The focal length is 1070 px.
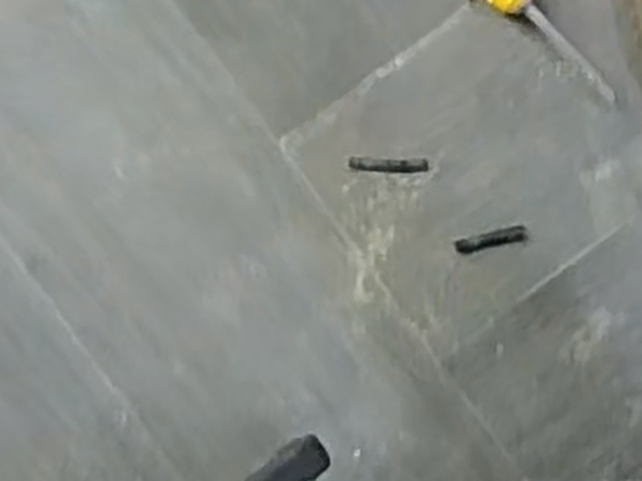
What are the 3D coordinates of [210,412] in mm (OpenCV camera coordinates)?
(-60, 95, 608)

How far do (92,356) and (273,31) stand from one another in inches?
8.16

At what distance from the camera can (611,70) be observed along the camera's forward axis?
59.3 centimetres

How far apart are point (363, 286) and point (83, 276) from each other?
156 millimetres

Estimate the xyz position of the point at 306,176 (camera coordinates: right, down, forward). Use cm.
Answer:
(-0.8, -3.6, 61.0)

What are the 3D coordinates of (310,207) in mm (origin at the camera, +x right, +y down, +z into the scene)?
(-5, -19, 609)

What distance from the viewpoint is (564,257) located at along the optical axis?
592 millimetres

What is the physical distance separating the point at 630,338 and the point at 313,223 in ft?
0.627

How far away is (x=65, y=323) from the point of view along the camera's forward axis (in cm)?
62.2

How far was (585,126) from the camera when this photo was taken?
59.5 centimetres

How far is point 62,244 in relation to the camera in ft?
2.042

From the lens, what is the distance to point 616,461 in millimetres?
593

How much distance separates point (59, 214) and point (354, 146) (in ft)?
0.551

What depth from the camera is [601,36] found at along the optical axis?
1.945 feet

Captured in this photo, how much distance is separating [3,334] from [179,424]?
111 millimetres

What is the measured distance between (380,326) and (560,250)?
0.110m

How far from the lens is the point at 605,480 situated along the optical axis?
59.3 cm

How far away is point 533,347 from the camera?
597 mm
